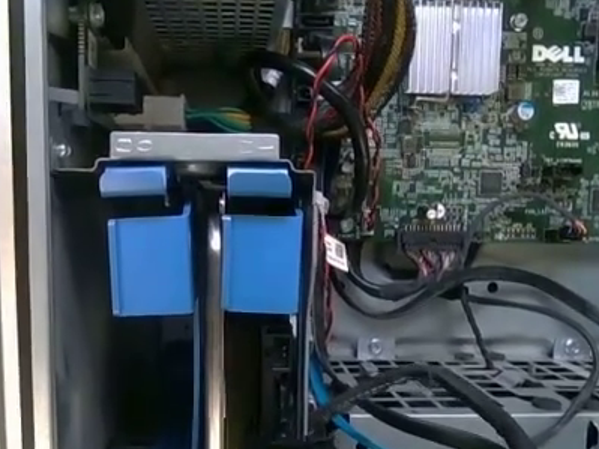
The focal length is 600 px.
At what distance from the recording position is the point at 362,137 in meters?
0.23

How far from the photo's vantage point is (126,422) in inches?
10.05

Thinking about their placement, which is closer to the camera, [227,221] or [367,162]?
[227,221]

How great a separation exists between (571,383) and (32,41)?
255 mm

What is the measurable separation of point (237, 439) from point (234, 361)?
0.02 meters

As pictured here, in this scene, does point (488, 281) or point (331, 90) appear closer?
point (331, 90)

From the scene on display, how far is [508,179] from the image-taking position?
1.020ft

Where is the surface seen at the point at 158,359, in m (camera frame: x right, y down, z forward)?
(-0.073, 0.070, 0.299)

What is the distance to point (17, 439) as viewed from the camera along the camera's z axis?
0.973ft

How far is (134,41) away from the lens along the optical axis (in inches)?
7.55

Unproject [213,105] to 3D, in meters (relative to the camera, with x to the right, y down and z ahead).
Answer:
(-0.041, -0.056, 0.289)

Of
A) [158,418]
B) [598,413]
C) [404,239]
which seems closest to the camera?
[598,413]

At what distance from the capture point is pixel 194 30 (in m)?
0.23

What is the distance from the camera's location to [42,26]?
140mm

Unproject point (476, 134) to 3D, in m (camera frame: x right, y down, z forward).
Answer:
(0.086, -0.044, 0.307)

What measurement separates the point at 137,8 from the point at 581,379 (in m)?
0.25

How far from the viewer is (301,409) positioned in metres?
0.17

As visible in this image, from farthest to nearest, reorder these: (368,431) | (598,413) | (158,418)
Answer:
(158,418) → (598,413) → (368,431)

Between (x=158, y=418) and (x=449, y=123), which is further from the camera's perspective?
(x=449, y=123)

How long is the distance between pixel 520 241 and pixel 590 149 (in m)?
0.06

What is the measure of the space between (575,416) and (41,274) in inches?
7.99

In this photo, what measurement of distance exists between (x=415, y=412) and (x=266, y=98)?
15.0 centimetres

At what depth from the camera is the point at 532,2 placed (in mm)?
309
